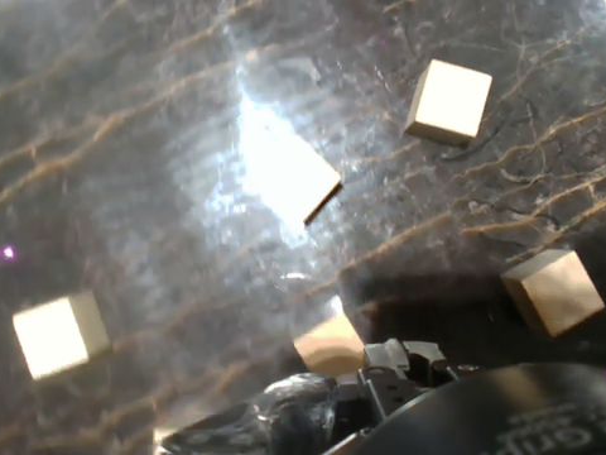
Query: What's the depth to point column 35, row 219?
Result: 30.9 centimetres
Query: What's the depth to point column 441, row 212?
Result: 30.5 centimetres
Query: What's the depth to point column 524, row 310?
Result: 29.3 centimetres
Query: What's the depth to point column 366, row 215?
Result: 30.6 centimetres
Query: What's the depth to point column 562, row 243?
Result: 30.4 centimetres
